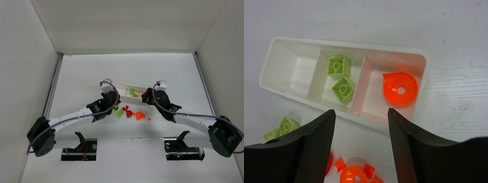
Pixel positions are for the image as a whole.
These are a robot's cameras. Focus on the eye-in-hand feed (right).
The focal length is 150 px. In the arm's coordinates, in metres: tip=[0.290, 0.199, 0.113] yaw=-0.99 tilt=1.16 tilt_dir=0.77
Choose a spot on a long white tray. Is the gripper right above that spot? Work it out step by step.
Long white tray: at (290, 57)
Going straight down, the gripper lands at: (388, 117)
Gap right in the picture ≈ -0.197 m
Gap up in the picture ≈ 0.133 m
Picture right, in the arm's axes = (cos(yaw), sin(yaw)) = (cos(-0.99), sin(-0.99)) = (0.549, -0.836)
Picture up, in the arm's axes = (-sin(yaw), cos(yaw)) = (0.836, 0.549)
Move = gap right × picture right + gap up × picture up = -0.197 × (0.549, -0.836) + 0.133 × (0.836, 0.549) = (0.003, 0.238) m
Goal = tip + move = (0.290, 0.199) + (0.003, 0.238) = (0.293, 0.437) m
Length of the move = √(0.003² + 0.238²) = 0.238 m
Lined up (within 0.02 m)? 0.238 ≥ 0.02, so no
